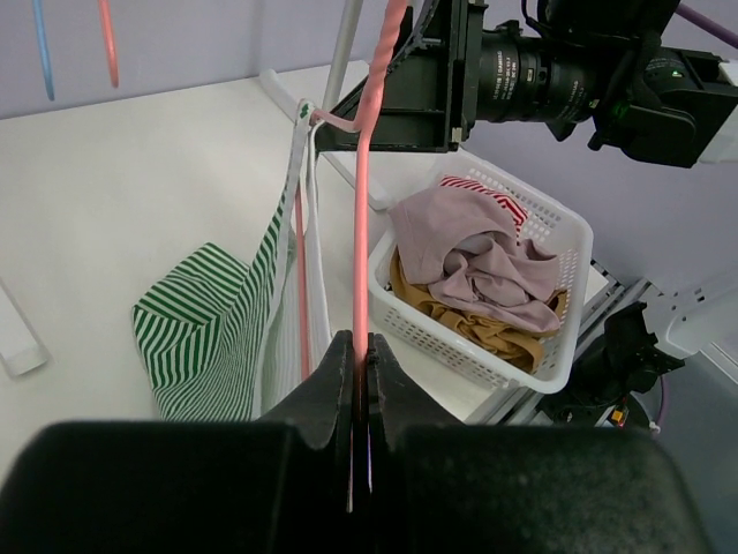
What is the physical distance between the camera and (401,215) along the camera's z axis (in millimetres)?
549

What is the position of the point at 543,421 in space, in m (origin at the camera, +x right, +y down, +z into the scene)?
(0.231, 0.188, 0.596)

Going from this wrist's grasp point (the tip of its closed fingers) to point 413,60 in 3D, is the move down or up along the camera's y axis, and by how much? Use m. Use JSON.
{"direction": "up", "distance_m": 0.151}

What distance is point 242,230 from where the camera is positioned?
63.1 cm

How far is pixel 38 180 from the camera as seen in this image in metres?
0.579

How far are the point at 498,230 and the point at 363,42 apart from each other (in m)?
0.696

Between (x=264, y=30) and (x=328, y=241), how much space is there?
17.04 inches

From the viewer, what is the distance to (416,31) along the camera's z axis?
258 mm

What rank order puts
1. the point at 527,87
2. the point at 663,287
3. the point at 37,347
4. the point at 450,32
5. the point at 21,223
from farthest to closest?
the point at 663,287 > the point at 21,223 > the point at 37,347 > the point at 527,87 > the point at 450,32

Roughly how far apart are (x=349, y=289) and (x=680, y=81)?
429mm

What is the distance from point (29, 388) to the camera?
1.434 feet

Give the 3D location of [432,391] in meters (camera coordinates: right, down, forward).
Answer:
(0.079, 0.140, 0.570)

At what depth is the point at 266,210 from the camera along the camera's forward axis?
2.179 feet

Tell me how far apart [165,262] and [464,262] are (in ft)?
1.212

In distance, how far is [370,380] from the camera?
0.322 ft

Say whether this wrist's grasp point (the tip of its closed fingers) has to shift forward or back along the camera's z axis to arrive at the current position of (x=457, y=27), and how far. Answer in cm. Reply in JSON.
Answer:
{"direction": "forward", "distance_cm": 11.0}

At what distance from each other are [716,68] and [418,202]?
30.4cm

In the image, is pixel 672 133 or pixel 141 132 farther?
pixel 141 132

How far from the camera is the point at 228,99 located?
791mm

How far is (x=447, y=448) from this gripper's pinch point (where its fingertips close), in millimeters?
117

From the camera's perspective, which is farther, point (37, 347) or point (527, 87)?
point (37, 347)

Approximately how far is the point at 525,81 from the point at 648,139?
0.097 metres

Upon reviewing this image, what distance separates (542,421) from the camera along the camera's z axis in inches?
23.46

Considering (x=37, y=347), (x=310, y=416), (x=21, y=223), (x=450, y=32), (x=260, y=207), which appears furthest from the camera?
(x=260, y=207)

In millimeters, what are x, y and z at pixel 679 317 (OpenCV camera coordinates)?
(345, 41, 496)

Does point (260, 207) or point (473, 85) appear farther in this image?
point (260, 207)

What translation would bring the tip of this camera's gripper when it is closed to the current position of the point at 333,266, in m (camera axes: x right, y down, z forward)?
(-0.051, -0.041, 0.492)
